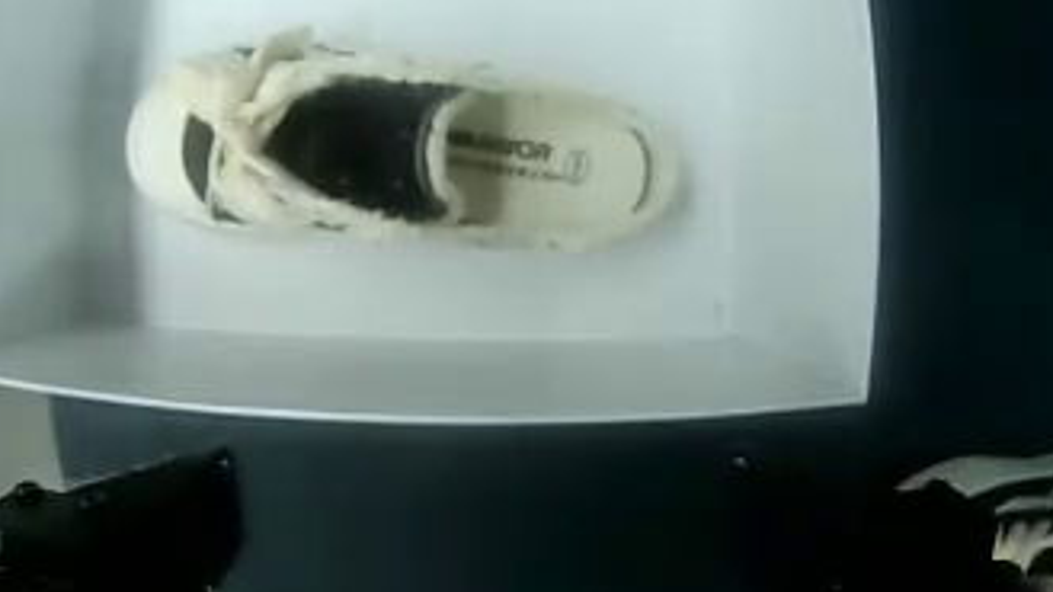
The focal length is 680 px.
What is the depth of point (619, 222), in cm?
31.0
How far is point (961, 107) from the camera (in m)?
0.344
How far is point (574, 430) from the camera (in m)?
0.345
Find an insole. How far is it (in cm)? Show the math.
Pixel: (539, 168)
Opposite edges: (548, 97), (548, 232)
Size in the image = 232 - 97 = 135 px
Real size: about 6.4 cm
Distance = focal length * real size / size in the image = 680 * 6.4 / 135 = 32.2 cm
